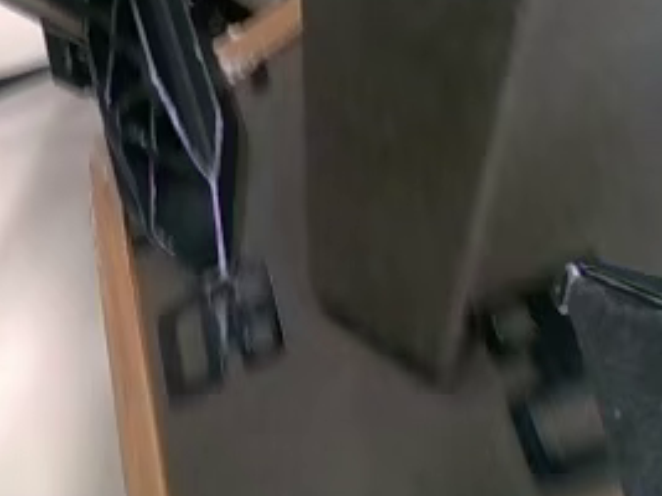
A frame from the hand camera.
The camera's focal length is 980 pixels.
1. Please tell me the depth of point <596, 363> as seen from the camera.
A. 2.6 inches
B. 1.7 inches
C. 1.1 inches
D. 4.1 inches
D.
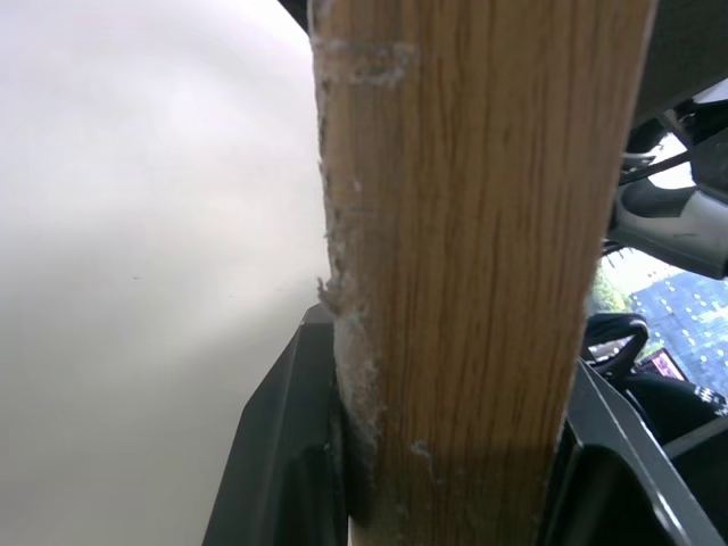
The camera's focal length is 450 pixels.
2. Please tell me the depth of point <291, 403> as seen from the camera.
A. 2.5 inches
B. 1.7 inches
A.
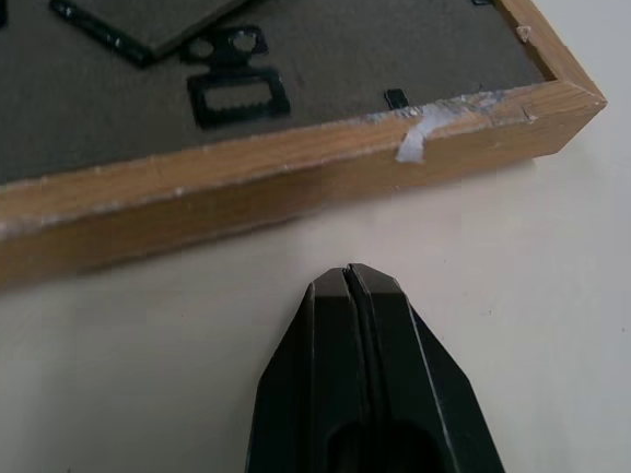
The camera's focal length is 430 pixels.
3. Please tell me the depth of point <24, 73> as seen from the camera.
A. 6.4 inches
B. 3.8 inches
B.
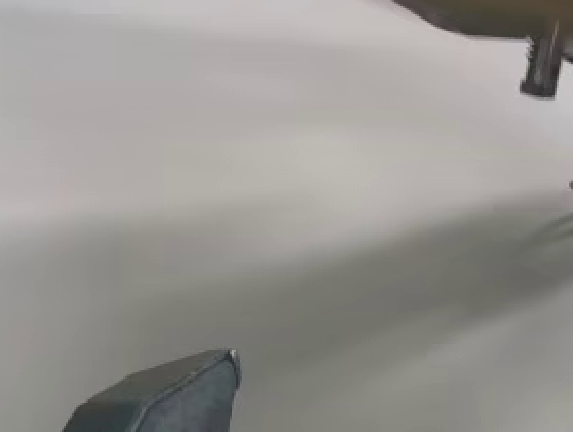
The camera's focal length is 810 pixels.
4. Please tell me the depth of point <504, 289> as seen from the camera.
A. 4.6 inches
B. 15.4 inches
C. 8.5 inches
B.
